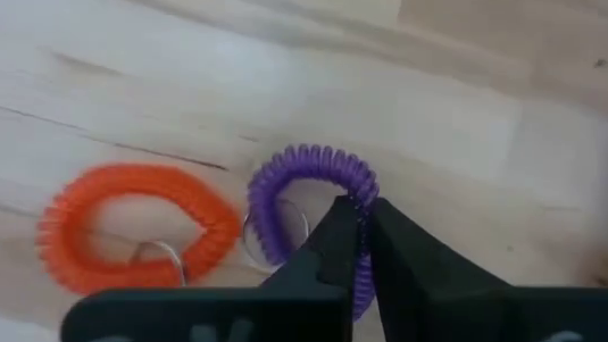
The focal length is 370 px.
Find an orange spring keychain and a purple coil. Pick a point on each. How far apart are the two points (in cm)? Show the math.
Orange spring keychain: at (81, 270), depth ~ 11.5 cm
Purple coil: at (310, 161), depth ~ 11.6 cm
Offset across the image ~ 8.0 cm
Depth offset = 11.6 - 11.5 = 0.1 cm
Straight-line distance = sqrt(offset across the image**2 + depth offset**2) = sqrt(8.0**2 + 0.1**2) = 8.0 cm
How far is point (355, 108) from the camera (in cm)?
12.5
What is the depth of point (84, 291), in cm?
11.5
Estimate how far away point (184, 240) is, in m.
0.122
